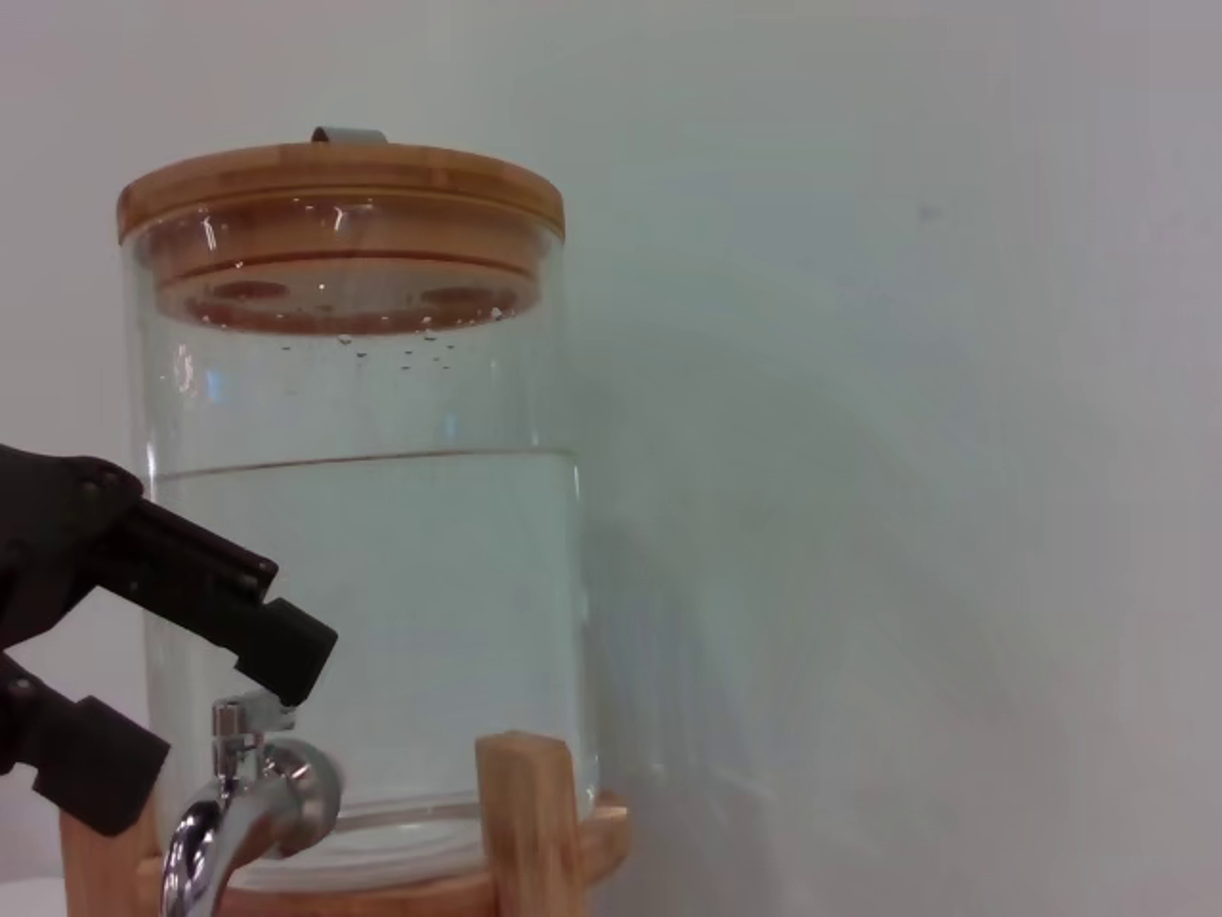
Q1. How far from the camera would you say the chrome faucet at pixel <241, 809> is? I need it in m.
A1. 0.316 metres.

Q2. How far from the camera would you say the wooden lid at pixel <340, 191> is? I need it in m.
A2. 0.349 metres.

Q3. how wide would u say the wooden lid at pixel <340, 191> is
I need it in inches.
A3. 2.3 inches.

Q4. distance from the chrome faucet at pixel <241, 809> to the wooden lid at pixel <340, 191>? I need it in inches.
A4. 7.1 inches.

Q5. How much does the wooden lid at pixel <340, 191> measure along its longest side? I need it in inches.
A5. 5.7 inches.

